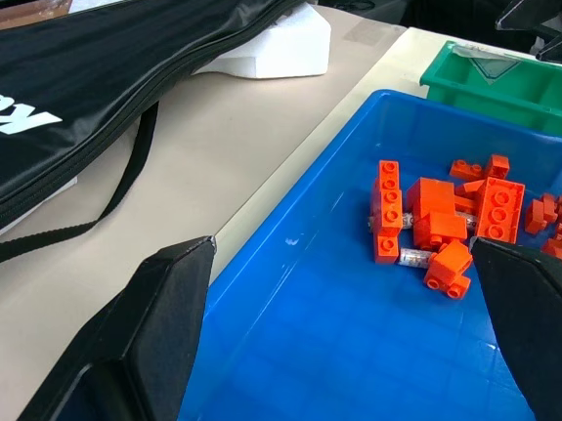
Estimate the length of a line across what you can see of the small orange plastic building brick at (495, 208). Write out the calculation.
True size ≈ 3.4 cm
Edges: (479, 206), (520, 213)
Size in the image = √((520 − 479)² + (213 − 206)²) = 42 px
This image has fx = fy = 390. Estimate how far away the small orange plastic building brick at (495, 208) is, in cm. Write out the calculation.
Depth = focal length × true size / size in the image = 390 × 3.4 / 42 = 31.6 cm
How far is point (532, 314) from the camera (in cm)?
7.5
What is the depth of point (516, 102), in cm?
34.7
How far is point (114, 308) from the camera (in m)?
0.066
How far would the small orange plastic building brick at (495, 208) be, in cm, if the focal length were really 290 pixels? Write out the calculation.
Depth = focal length × true size / size in the image = 290 × 3.4 / 42 = 23.5 cm
